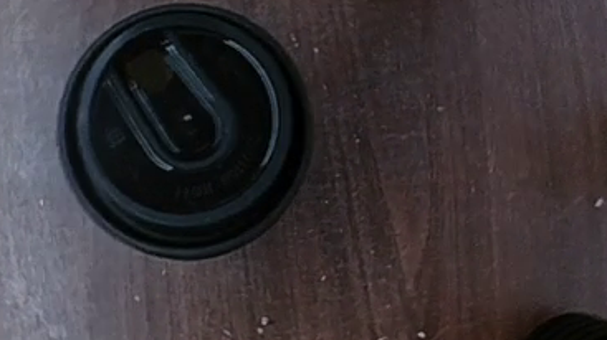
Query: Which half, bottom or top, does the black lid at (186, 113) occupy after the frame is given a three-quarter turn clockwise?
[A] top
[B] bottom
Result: [B]
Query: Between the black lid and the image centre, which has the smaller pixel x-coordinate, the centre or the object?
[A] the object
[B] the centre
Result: [A]
